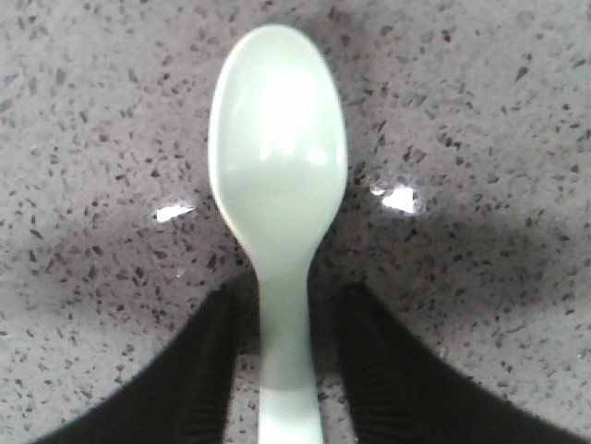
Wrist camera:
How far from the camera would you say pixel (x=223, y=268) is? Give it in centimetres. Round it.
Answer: 13
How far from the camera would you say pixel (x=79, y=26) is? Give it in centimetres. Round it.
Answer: 12
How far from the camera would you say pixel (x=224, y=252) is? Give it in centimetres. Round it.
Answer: 13
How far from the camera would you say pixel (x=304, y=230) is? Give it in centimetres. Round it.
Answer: 12
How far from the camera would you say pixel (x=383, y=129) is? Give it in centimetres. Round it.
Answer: 12
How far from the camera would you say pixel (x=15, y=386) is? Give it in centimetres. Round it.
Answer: 15
